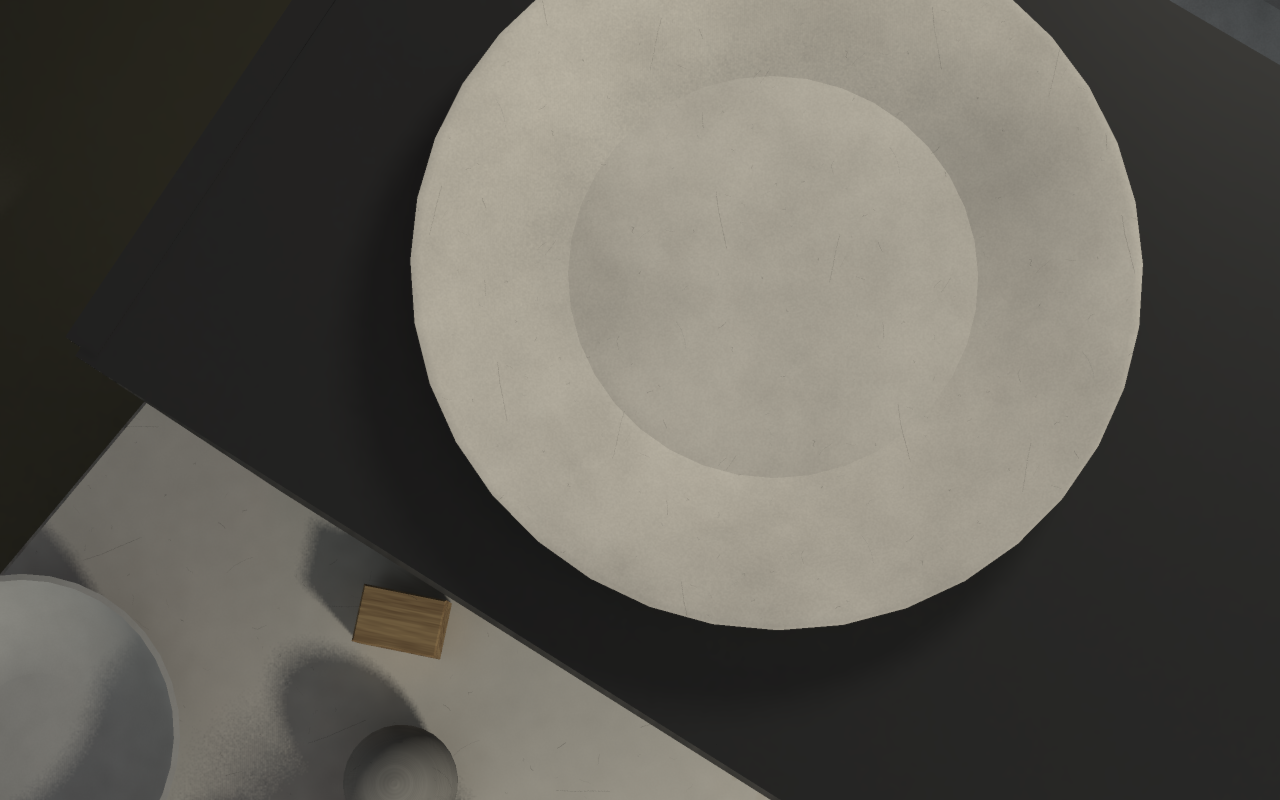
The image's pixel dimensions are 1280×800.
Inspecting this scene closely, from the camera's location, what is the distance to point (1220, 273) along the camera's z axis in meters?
0.73

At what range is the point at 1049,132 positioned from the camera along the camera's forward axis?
28.18 inches

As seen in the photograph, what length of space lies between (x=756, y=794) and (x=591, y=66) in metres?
0.50

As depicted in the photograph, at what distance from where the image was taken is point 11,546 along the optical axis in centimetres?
169.2

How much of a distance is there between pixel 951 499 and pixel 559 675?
1.480 ft

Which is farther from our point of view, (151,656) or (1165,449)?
(151,656)

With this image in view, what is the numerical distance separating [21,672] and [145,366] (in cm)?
44.5

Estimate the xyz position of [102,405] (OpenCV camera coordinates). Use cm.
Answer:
(-40.9, 0.4, 165.1)

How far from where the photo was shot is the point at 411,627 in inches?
42.77

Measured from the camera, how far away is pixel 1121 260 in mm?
705

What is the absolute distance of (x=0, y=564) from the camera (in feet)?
5.58

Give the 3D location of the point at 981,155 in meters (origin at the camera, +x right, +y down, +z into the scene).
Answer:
(0.114, -0.082, 0.723)

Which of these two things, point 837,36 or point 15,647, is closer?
point 837,36

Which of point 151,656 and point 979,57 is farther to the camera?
point 151,656

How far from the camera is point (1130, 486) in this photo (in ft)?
2.35

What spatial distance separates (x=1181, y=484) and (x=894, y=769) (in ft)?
0.44

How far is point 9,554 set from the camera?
5.583 feet

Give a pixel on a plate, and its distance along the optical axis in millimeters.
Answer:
(776, 293), 720 millimeters
